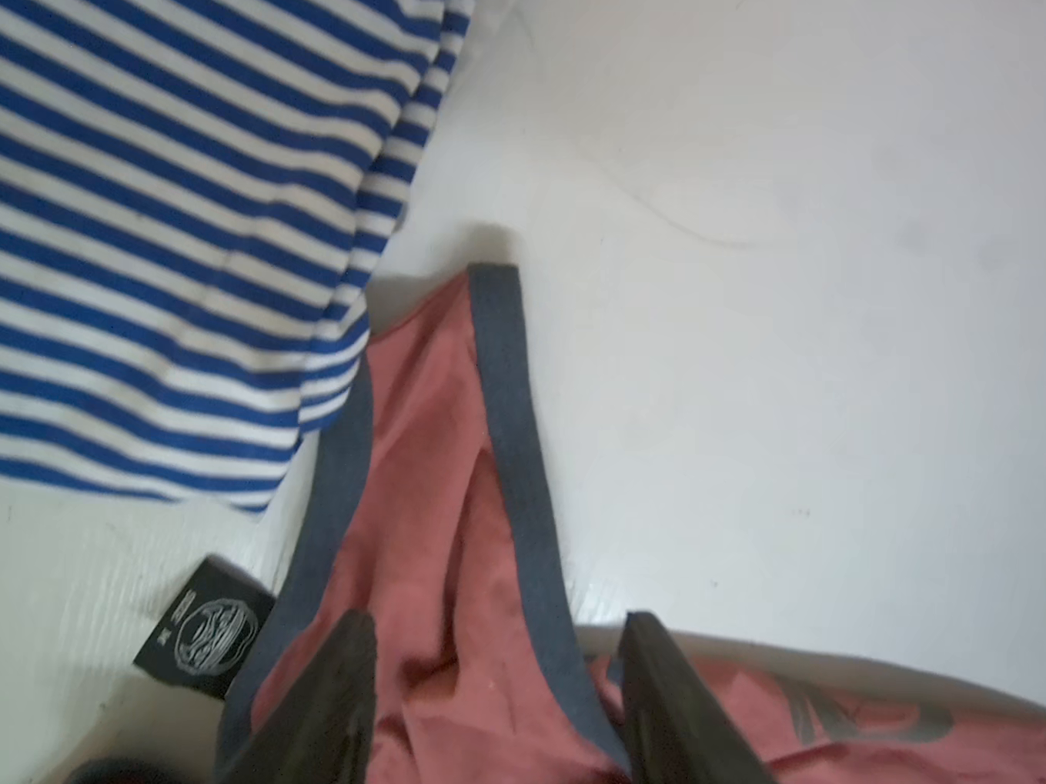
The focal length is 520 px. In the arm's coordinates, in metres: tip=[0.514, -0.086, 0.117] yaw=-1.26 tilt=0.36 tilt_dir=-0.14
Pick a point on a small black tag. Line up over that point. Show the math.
Small black tag: pixel (203, 628)
Spot straight below the gripper: (452, 463)
Gap right in the picture: about -0.092 m
Gap up in the picture: about -0.057 m
Picture right, in the arm's axes = (cos(yaw), sin(yaw)) = (cos(-1.26), sin(-1.26)) = (0.306, -0.952)
Picture up, in the arm's axes = (-sin(yaw), cos(yaw)) = (0.952, 0.306)
Move = gap right * picture right + gap up * picture up = -0.092 * (0.306, -0.952) + (-0.057) * (0.952, 0.306) = (-0.082, 0.070) m
Target = tip + move = (0.514, -0.086) + (-0.082, 0.070) = (0.432, -0.016) m
Length of the move = sqrt((-0.082)^2 + 0.070^2) = 0.108 m
Already lined up (within 0.02 m)? 0.108 >= 0.02, so no
